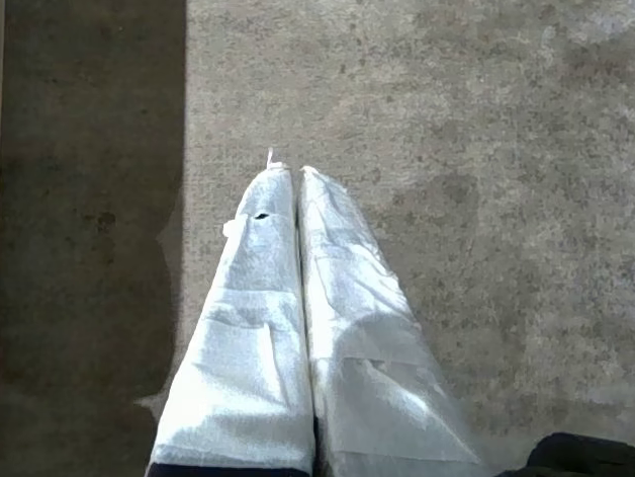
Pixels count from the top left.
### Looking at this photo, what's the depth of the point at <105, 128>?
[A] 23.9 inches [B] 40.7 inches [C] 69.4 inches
A

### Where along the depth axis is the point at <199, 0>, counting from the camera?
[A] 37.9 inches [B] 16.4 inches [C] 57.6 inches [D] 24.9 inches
D

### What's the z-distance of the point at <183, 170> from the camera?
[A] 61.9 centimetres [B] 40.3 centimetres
A

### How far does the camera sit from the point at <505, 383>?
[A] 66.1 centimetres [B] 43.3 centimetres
A

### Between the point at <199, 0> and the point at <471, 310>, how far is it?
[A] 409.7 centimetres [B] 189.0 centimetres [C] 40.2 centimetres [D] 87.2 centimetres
C

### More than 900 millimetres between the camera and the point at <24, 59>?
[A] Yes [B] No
B

